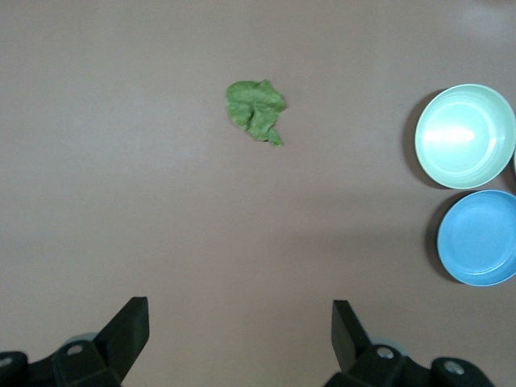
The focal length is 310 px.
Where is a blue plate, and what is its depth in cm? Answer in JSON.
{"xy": [480, 237], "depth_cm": 63.3}
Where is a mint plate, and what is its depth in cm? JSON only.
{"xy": [465, 135], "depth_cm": 61.2}
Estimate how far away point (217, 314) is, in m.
0.642
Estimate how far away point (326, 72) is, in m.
0.598
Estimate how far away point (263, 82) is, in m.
0.582
